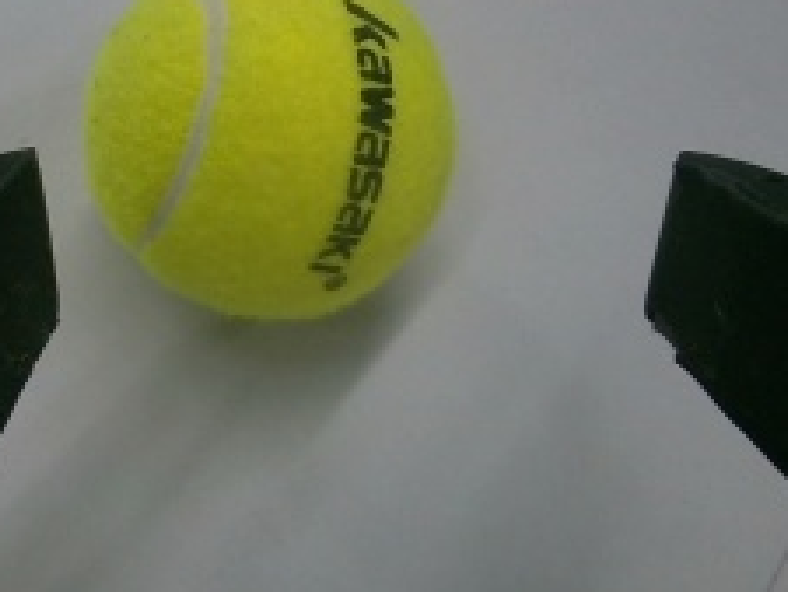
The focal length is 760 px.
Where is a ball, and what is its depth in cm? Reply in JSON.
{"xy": [274, 127], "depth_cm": 10.8}
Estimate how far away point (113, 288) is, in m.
0.16
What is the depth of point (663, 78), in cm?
20.9
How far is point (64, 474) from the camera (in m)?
0.14
